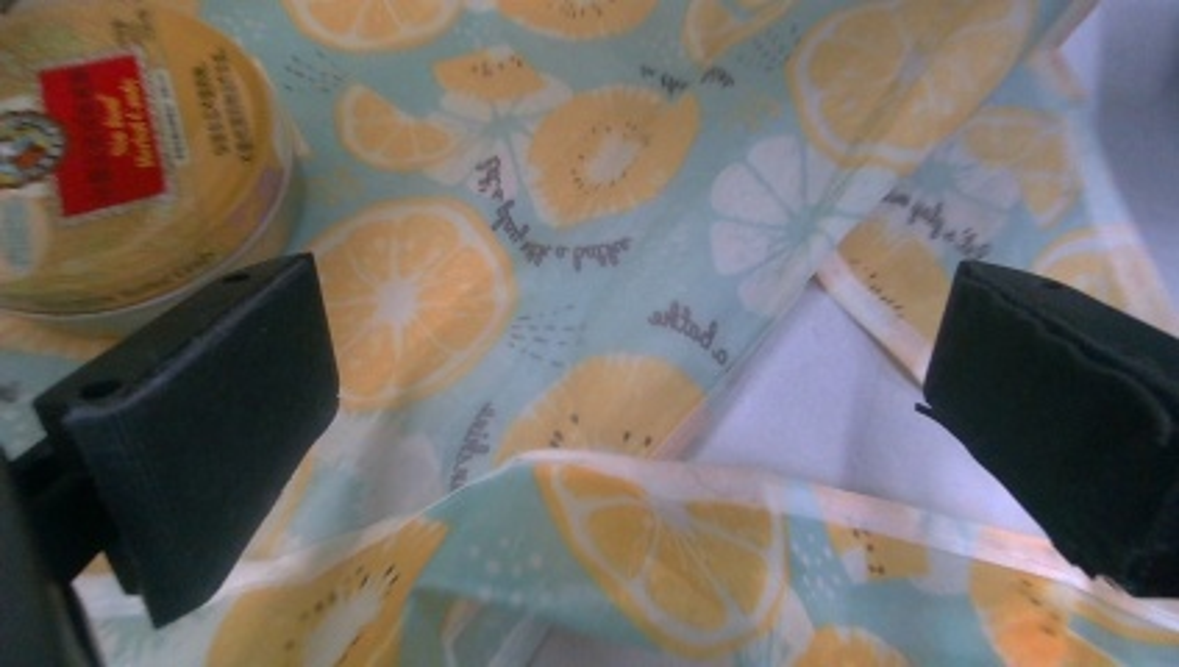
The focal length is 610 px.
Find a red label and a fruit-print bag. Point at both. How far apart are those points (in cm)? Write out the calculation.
Red label: at (93, 90), depth ≈ 12.2 cm
Fruit-print bag: at (1007, 201), depth ≈ 14.0 cm
Gap in the image plane ≈ 19.9 cm
Depth gap = 14.0 - 12.2 = 1.8 cm
Total distance = √(gap in the image plane² + depth gap²) = √(19.9² + 1.8²) = 20.0 cm
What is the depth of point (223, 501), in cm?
6.6
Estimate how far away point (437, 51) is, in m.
0.162
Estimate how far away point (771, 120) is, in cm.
13.7
